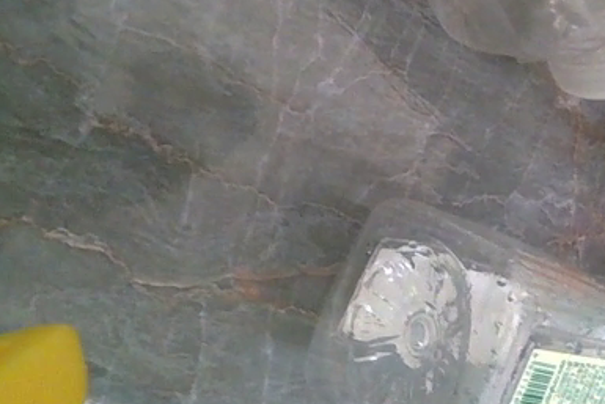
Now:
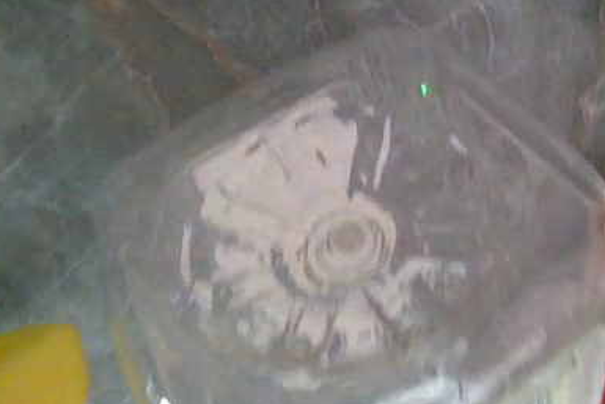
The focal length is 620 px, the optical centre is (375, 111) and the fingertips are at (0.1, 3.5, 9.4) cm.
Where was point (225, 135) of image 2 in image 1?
[342, 312]
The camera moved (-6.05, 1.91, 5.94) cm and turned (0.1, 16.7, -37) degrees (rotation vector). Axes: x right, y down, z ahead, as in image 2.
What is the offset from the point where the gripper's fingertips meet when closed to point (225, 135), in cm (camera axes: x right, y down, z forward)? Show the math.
Match in image 1: (342, 312)
Lens distortion: small
With the camera's turn undone = (342, 312) rotated by (-0.1, -16.7, 37) degrees = (36, 205)
Parallax in x = 36 - 225 = -189 px
Pixels from centre = 36 - 375 = -339 px
Depth = (focal length * move right - pixels from centre * move ahead) / parallax = (620 * (-6.05) - (-339) * 5.94) / (-189) = (-3751 - (-2013.66)) / (-189) = -1737.34 / (-189) = 9.2 cm
Right of the camera = (x - centre x) * depth / focal length = (225 - 375) * 9.2 / 620 = -2.2 cm
Down from the camera = (y - centre y) * depth / focal length = (135 - 111) * 9.2 / 620 = 0.4 cm
Offset = (right, down, depth) - fingertips = (-2.2, 0.4, 9.2) - (0.1, 3.5, 9.4) = (-2.3, -3.1, -0.2) cm
Between the fingers? no
